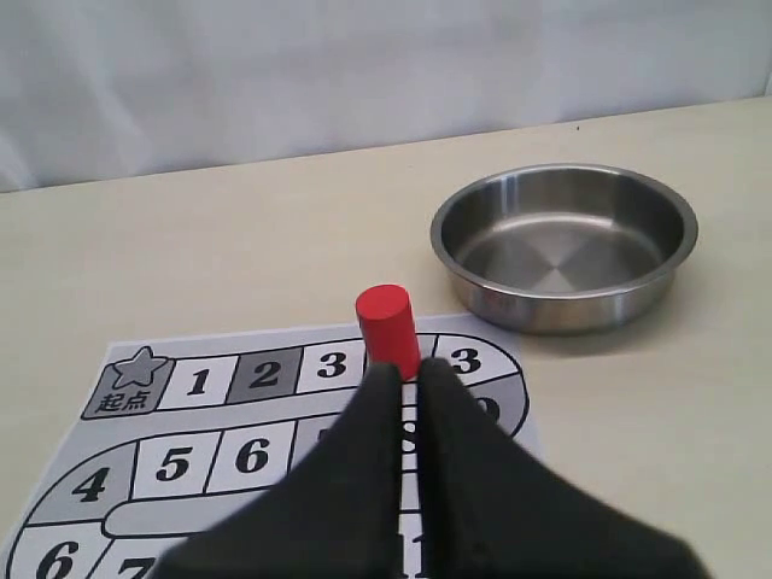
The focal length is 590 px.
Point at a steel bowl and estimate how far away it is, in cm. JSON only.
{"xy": [548, 247], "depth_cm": 47.1}
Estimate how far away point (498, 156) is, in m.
0.631
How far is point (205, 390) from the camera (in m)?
0.401
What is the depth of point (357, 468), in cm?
7.6
